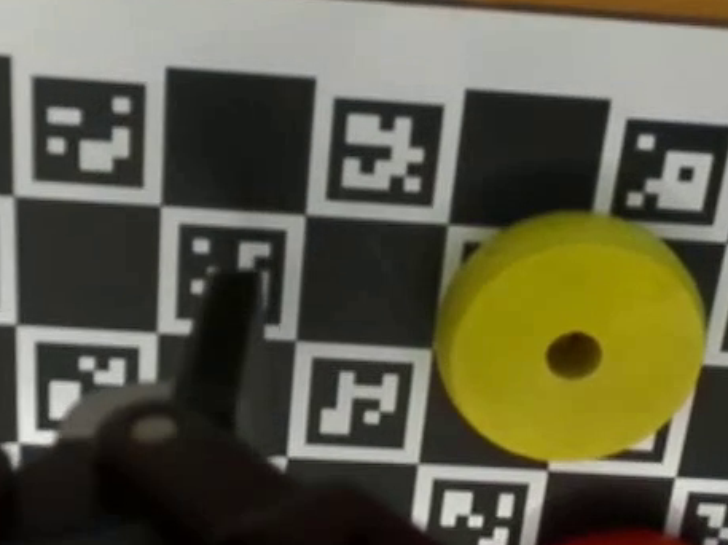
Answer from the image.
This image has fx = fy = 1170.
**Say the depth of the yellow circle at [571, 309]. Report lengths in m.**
around 0.158 m

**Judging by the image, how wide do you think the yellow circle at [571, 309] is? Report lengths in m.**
around 0.036 m

